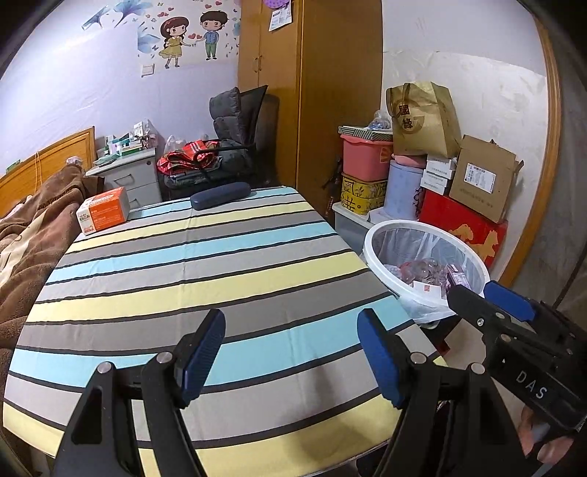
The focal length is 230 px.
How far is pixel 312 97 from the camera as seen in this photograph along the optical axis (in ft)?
2.675

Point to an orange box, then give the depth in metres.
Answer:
(104, 212), 0.376 metres

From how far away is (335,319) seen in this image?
0.237 metres

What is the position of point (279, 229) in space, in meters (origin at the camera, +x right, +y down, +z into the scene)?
(-0.019, -0.043, 0.402)

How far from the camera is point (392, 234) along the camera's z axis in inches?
16.58

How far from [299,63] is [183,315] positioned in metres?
1.002

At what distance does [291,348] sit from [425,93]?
0.909 m

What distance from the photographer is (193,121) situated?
4.159ft

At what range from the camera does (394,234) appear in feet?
1.384

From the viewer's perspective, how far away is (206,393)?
0.527ft

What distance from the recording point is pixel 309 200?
1126 millimetres

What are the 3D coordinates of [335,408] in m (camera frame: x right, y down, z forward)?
(0.037, 0.130, 0.154)

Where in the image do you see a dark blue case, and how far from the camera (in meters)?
(220, 196), 0.480 meters

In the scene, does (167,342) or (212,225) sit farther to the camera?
(212,225)

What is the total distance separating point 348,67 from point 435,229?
0.938 metres

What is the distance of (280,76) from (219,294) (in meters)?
1.044

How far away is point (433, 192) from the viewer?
0.770m

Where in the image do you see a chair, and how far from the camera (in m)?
(234, 147), 0.888 m

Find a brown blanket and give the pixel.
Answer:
[26,235]

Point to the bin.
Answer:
[382, 252]

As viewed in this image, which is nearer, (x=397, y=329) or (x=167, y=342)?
(x=167, y=342)

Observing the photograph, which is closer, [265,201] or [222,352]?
[222,352]
